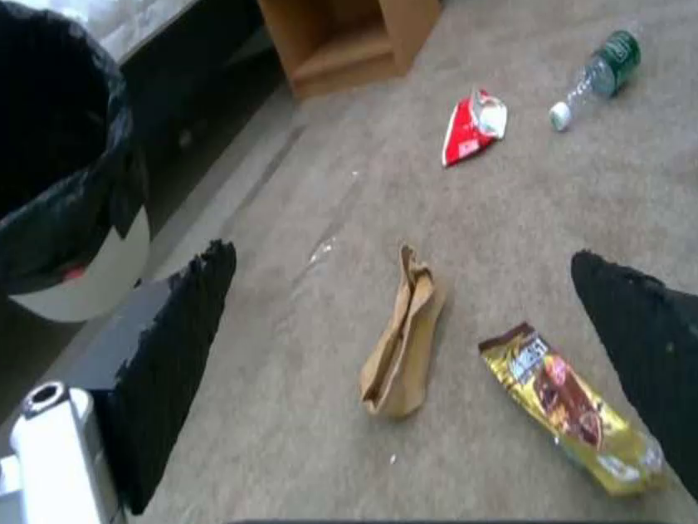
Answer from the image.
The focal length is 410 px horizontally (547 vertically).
Query: Is the yellow wrapper seen at (571, 403) at less than 29 centimetres from the camera? Yes or no?
Result: No
Query: Taking 70 centimetres as the threshold, is the paper bag seen at (403, 345) beyond it from the camera? Yes or no?
Result: No
Query: Work out how far the paper bag seen at (403, 345) is from the yellow wrapper seen at (571, 403). Tell me briefly.
Result: My estimate is 17.8 centimetres.
Query: Distance of the point at (451, 310) from the lens? Tell me briefly.
Result: The depth is 54.2 centimetres.
Query: Check: the point at (296, 217) nearer than 47 centimetres to camera? Yes or no?
Result: No
Query: Work out how far the point at (347, 53) is from the camera's viewpoint. Tell me briefly.
Result: 117.0 centimetres.
Query: Camera-wise, the point at (309, 60) or the point at (570, 384), which is closer? Tell me briefly.
Result: It's the point at (570, 384).
